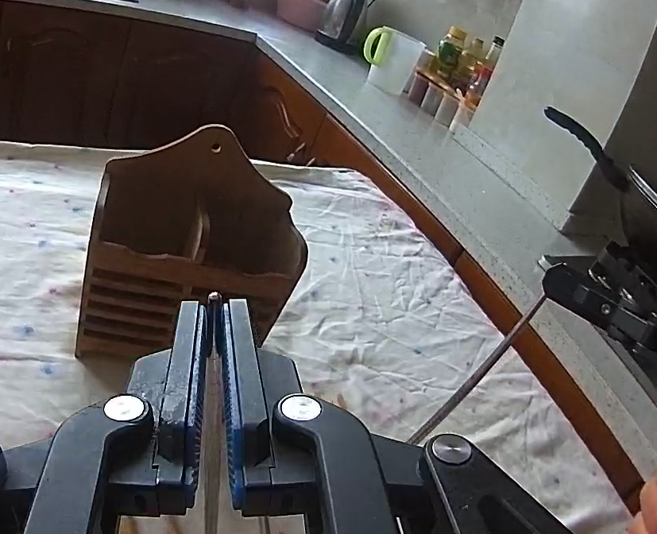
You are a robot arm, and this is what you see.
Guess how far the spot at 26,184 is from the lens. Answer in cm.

46.0

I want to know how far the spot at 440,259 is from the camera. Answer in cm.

72.7

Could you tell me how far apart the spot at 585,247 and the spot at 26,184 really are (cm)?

96.2

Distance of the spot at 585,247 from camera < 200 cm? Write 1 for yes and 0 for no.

1

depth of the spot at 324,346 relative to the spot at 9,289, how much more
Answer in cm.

13.0

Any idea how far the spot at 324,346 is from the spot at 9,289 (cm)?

29.8

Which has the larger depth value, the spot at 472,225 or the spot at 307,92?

spot at 307,92

